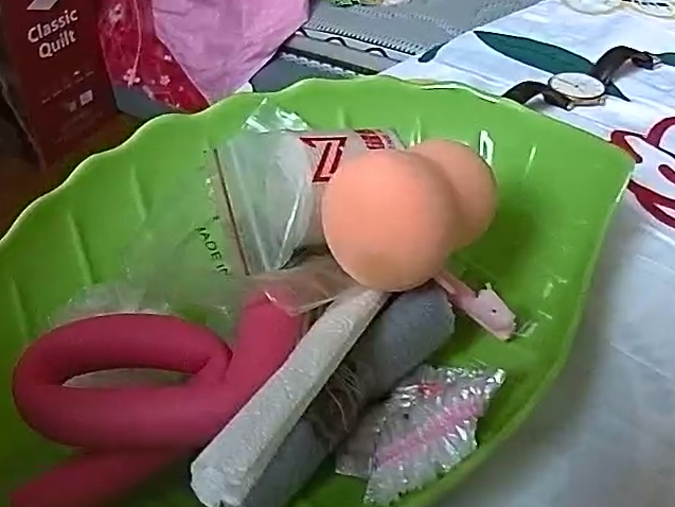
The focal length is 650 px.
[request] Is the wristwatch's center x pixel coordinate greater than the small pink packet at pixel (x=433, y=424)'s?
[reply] yes
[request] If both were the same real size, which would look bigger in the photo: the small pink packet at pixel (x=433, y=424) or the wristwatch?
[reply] the small pink packet
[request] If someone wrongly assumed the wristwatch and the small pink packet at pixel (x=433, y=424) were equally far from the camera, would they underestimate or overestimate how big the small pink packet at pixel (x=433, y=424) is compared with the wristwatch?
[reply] overestimate
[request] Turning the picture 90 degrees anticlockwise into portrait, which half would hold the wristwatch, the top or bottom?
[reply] top
